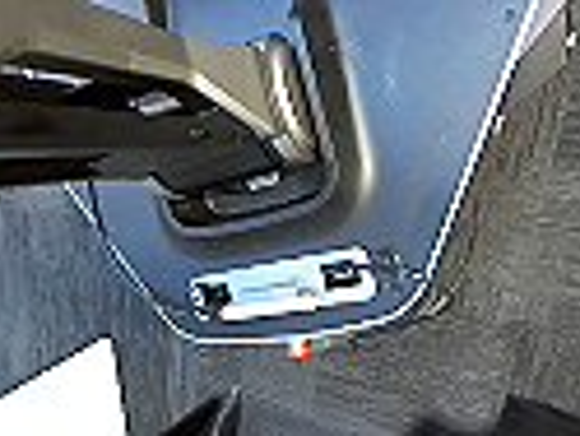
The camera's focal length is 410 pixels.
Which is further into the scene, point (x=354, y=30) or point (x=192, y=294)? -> point (x=192, y=294)
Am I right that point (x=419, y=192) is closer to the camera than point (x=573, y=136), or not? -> Yes.
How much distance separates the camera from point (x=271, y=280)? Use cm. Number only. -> 45
